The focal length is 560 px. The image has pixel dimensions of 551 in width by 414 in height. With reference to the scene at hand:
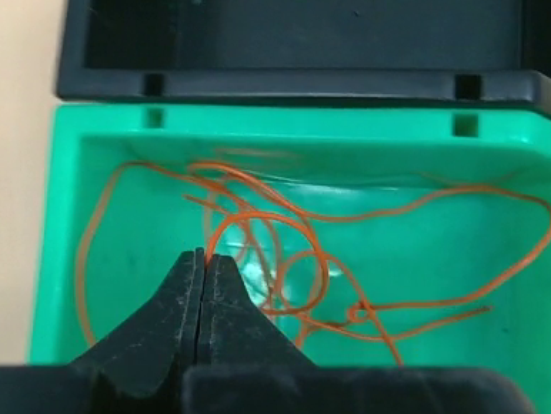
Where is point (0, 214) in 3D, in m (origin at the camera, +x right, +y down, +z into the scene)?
(-0.133, 0.004, 0.259)

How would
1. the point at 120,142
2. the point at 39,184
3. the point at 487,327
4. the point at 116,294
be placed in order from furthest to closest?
the point at 39,184 > the point at 487,327 > the point at 116,294 > the point at 120,142

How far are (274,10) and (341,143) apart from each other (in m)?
0.11

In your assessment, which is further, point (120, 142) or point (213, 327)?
point (120, 142)

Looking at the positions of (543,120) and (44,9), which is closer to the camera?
(543,120)

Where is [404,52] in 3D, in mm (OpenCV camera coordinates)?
(53, -64, 233)

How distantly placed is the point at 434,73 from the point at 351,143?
0.094ft

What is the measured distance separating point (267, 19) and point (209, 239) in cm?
9.9

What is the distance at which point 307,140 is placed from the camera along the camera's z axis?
16.0 centimetres

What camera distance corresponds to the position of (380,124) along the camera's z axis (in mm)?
156

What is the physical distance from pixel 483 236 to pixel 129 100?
14.2 cm

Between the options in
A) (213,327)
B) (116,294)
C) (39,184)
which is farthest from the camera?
(39,184)

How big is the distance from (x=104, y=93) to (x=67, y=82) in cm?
1.4

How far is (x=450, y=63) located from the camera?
0.23 metres

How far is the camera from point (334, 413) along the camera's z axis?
33mm

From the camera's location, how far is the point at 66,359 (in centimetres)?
17.0

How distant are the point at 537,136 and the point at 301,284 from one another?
0.354 feet

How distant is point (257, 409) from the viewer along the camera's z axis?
0.03 meters

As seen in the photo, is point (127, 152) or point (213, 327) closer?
point (213, 327)

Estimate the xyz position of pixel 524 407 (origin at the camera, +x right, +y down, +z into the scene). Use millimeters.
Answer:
(15, 12, 35)

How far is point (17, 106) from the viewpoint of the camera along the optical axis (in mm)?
263

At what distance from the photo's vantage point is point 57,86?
0.562 ft

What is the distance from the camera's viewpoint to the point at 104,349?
82mm
